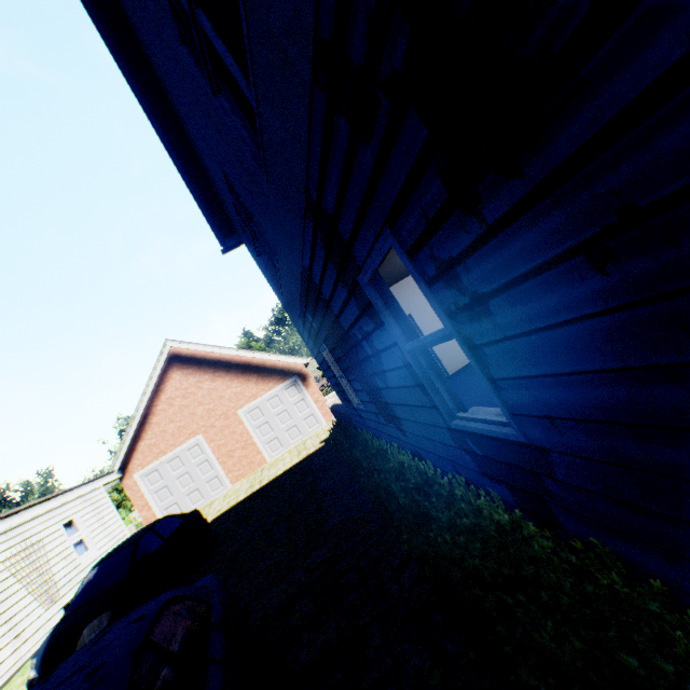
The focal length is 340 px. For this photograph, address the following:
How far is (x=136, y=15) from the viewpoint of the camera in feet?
18.8

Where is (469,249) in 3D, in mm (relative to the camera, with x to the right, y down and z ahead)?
(588, -451, 1630)

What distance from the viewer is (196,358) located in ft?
57.7

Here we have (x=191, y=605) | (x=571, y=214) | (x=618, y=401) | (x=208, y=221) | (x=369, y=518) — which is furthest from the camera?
(x=208, y=221)

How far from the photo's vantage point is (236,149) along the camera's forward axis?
4.62 m

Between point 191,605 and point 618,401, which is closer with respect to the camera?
point 618,401

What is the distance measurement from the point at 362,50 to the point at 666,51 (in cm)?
122

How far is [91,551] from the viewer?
12430 millimetres

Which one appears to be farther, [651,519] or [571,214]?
[651,519]

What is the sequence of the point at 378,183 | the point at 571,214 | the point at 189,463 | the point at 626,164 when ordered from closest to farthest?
the point at 626,164 < the point at 571,214 < the point at 378,183 < the point at 189,463

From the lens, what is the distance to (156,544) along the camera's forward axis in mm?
8586

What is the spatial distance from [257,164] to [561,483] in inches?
171

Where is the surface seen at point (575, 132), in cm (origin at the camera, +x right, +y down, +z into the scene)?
(65, -60, 97)

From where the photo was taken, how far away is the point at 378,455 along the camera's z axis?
21.6ft

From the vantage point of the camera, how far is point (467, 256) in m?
1.67

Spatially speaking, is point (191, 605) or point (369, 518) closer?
point (191, 605)

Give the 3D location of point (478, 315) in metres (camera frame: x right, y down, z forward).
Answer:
(0.71, -0.16, 1.85)

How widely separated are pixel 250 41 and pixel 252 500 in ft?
43.7

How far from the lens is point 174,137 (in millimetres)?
8281

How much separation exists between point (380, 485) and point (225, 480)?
13856mm

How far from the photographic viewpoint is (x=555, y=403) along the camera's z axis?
5.53ft

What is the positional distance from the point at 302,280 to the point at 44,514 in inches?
493

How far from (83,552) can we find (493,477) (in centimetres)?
1523
